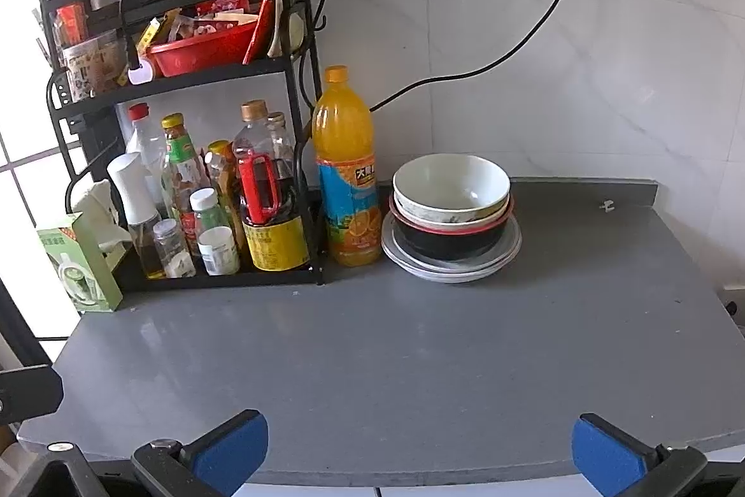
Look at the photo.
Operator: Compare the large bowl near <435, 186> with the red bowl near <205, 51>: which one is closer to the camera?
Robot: Closer: the red bowl
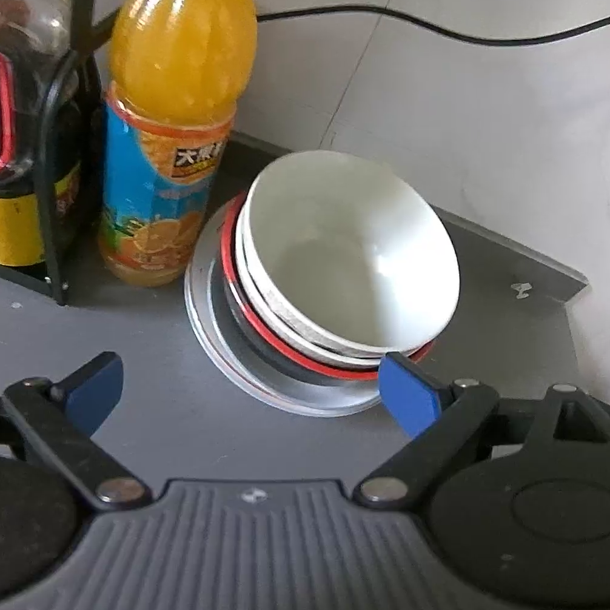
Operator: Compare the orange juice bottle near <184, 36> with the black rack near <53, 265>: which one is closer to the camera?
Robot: Closer: the orange juice bottle
